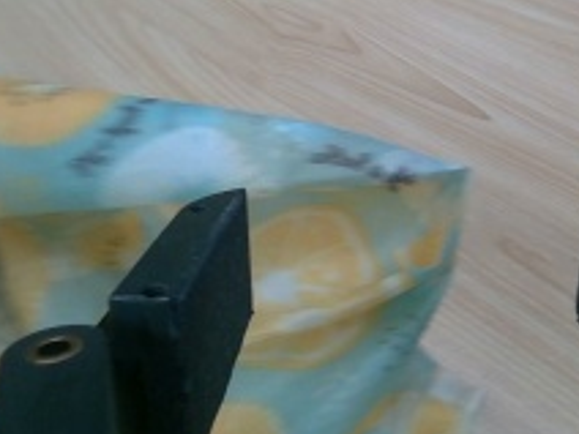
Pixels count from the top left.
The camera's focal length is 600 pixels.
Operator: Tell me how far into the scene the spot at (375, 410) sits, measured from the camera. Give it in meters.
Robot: 0.191 meters
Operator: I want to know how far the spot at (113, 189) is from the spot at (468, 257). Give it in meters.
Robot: 0.130 meters
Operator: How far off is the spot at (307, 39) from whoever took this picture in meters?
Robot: 0.291 meters
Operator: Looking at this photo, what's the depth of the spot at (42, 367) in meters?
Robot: 0.066 meters
